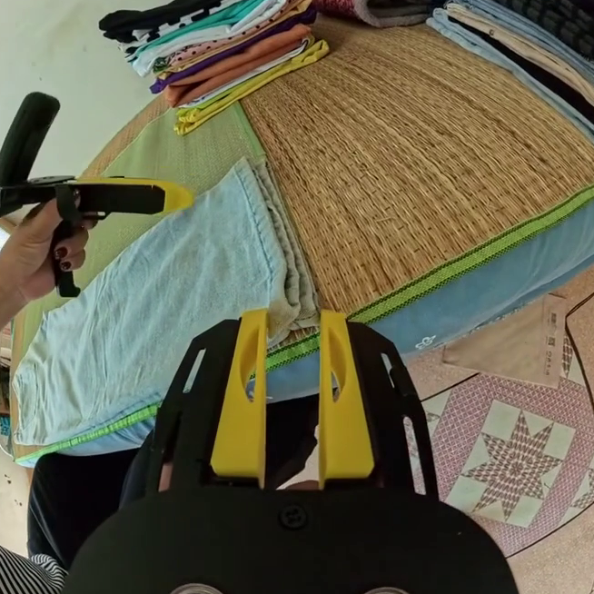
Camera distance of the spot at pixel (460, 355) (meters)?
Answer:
0.675
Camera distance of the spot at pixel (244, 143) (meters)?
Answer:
0.360
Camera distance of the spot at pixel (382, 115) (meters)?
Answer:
0.273
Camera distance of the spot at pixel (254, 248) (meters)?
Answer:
0.273
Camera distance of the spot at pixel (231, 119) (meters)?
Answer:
0.409
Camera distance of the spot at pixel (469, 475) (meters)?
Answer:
0.609
